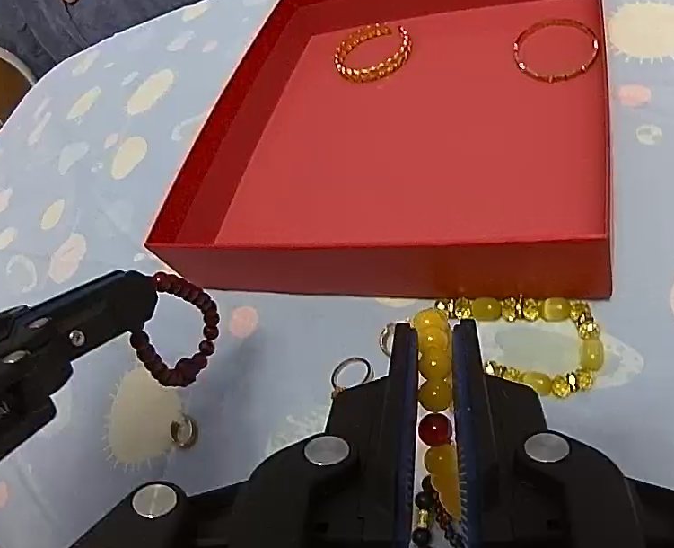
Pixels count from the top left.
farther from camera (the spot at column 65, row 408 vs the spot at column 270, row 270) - the spot at column 65, row 408
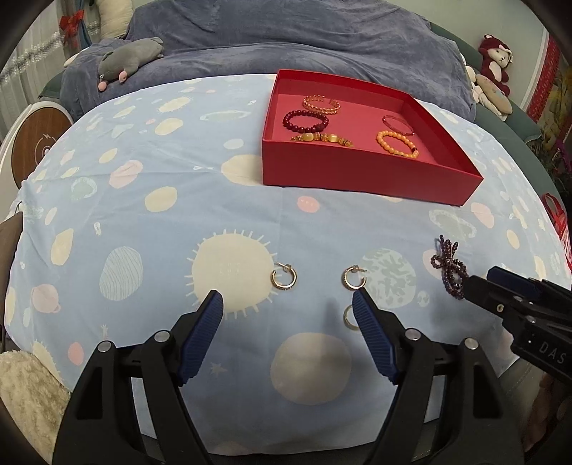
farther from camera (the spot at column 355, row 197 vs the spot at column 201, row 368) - the spot at column 355, row 197
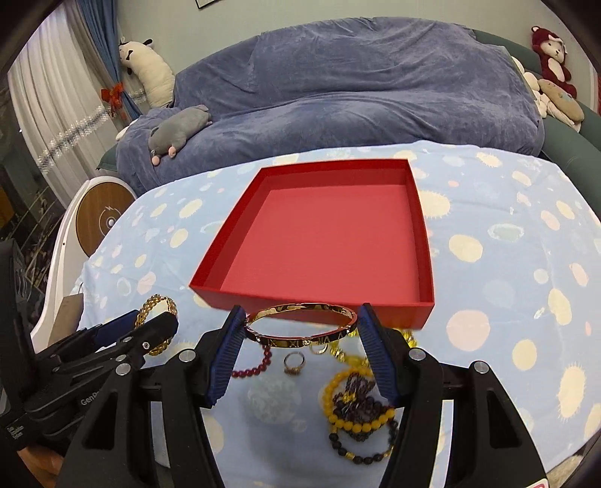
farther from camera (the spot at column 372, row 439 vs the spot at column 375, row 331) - the spot at column 372, row 439
